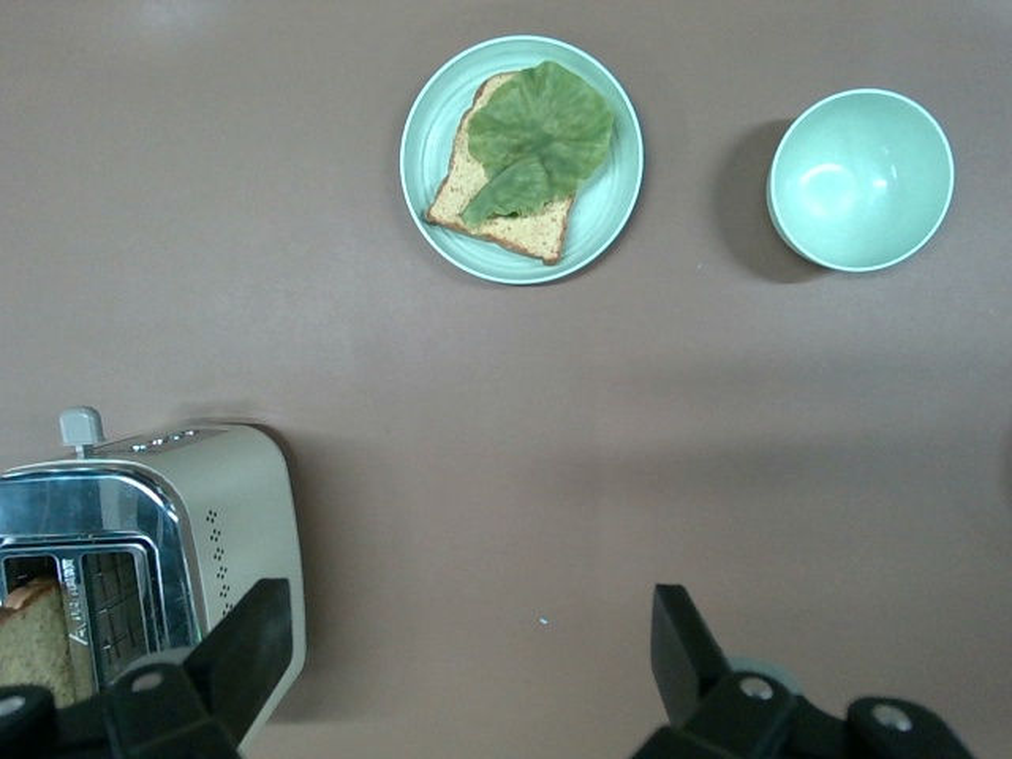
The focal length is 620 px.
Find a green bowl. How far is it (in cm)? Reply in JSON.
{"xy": [862, 174], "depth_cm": 49.2}
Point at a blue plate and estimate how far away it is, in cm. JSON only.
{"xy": [606, 201], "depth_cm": 51.2}
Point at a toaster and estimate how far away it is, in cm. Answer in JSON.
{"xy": [155, 528], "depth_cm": 38.2}
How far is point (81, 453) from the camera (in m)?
0.422
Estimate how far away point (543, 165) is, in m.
0.488
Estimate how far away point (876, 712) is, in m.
0.099
